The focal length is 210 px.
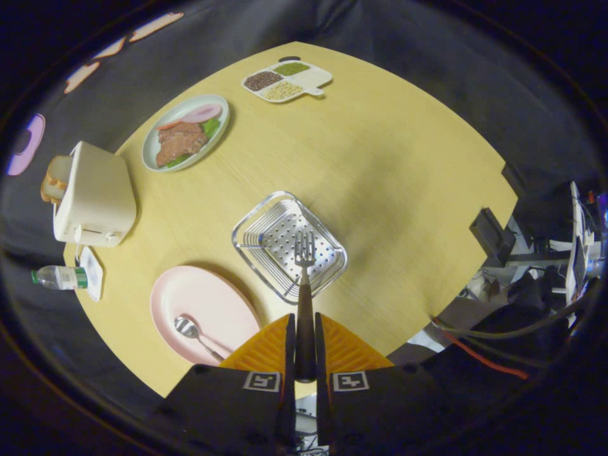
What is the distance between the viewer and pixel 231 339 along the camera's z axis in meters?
0.260

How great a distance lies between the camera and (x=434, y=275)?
25.7 cm

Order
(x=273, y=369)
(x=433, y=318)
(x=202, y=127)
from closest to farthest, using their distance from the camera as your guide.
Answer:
(x=273, y=369)
(x=433, y=318)
(x=202, y=127)

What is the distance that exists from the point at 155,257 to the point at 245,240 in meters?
0.185

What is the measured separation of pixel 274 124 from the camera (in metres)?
0.317

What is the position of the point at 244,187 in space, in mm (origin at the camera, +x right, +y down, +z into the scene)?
(-91, -71, 301)

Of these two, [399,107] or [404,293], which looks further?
[399,107]

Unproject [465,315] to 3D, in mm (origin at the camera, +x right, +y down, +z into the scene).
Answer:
(362, 220, 319)

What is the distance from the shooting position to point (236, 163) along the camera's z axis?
12.12 inches

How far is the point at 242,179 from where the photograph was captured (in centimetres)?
30.3

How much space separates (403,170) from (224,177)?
0.283 meters

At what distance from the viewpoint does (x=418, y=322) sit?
0.247 m

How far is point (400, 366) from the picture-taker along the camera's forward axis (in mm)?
60

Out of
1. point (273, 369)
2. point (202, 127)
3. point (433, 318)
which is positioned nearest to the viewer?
point (273, 369)

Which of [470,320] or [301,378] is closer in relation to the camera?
[301,378]

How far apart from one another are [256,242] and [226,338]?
182mm

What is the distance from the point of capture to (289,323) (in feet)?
0.389

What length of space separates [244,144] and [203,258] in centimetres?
22.1

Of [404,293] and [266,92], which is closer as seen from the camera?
[404,293]

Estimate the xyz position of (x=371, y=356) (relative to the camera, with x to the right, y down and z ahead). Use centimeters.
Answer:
(3.2, 7.1, 7.8)

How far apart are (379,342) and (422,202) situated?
250 millimetres

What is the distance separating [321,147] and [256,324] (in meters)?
0.314

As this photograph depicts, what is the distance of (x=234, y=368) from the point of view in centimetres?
6.8
